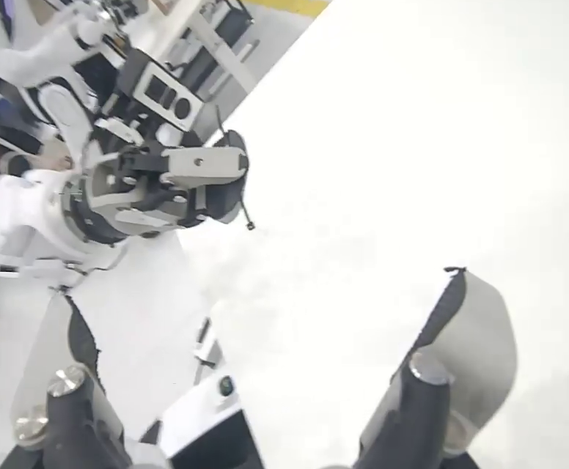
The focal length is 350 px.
Operator: From the camera's point of view, is pixel column 260, row 36 more than 100 cm away? Write 1 for yes and 0 for no.
Robot: 1
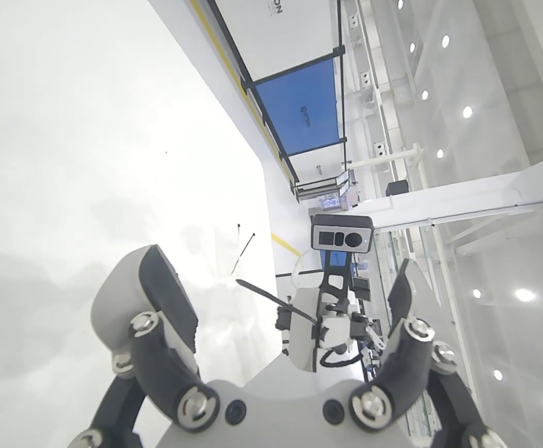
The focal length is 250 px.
Operator: From the camera's point of view, is pixel column 328, row 402 more than 10 cm away? Write 1 for yes and 0 for no.
Robot: 0
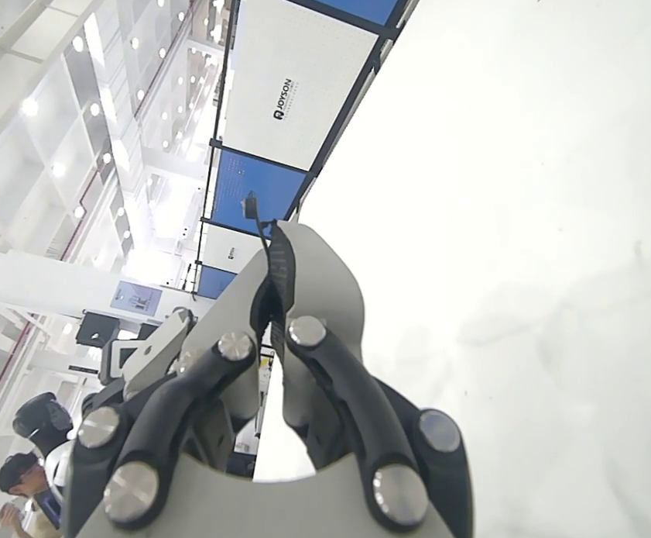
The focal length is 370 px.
Operator: From the camera's point of view, is pixel column 133, row 99 more than 1000 cm away? Write 1 for yes and 0 for no.
Robot: 0
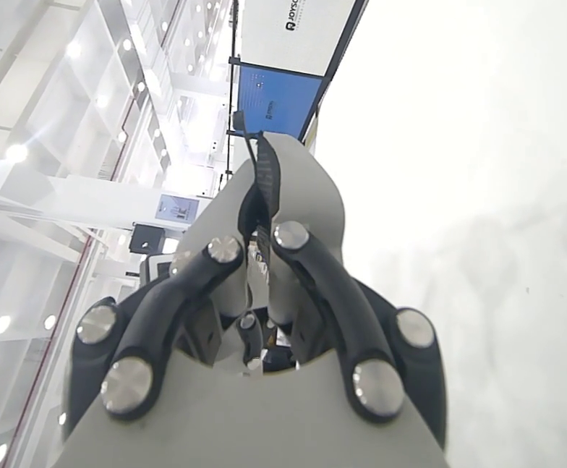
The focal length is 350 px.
Operator: From the camera's point of view, is pixel column 544, row 87 more than 6 cm away? Write 1 for yes and 0 for no.
Robot: 1
